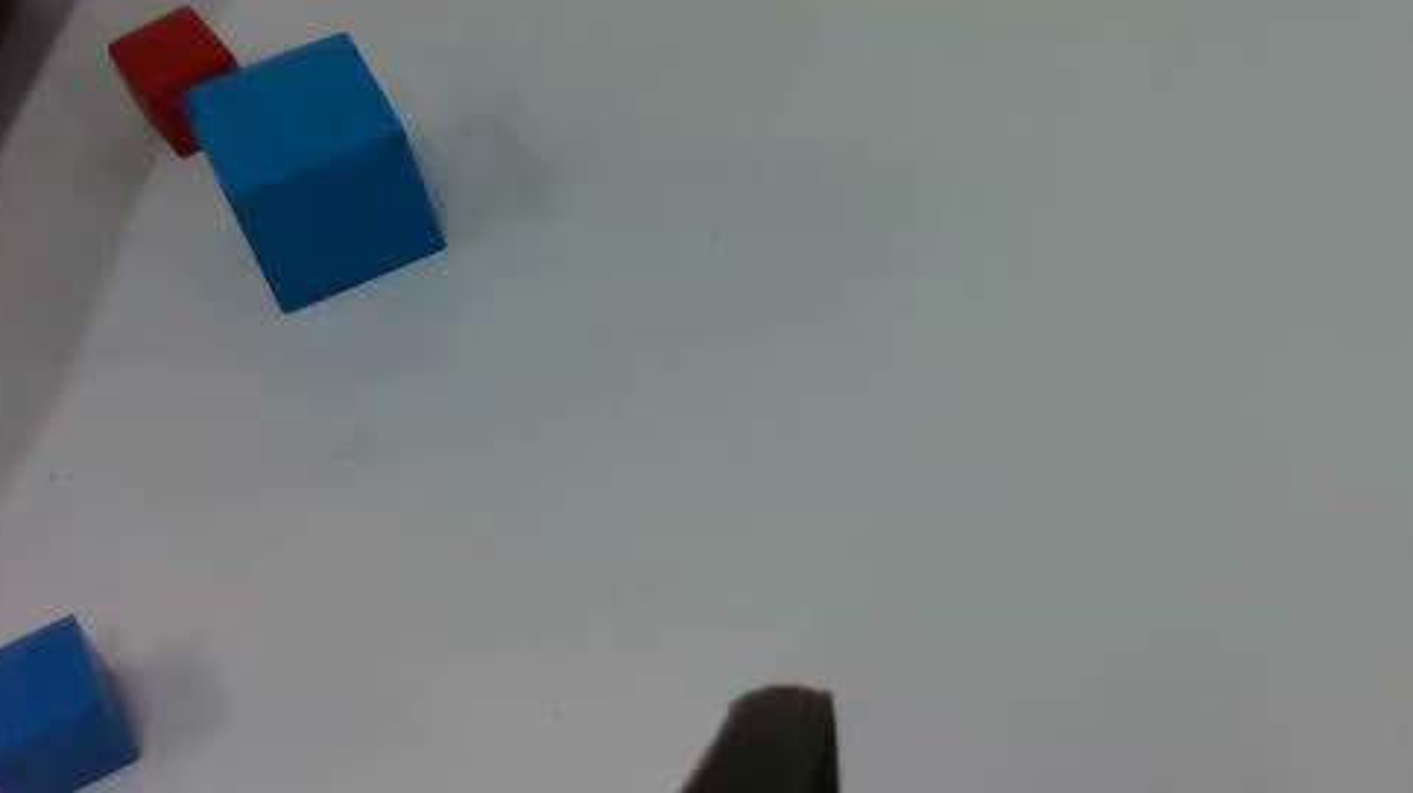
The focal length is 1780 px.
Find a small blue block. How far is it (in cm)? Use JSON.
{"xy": [302, 133], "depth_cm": 48.8}
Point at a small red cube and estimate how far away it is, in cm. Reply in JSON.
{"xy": [165, 57], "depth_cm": 54.3}
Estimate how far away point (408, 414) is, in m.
0.488
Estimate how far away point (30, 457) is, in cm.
48.3
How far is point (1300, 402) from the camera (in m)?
0.481
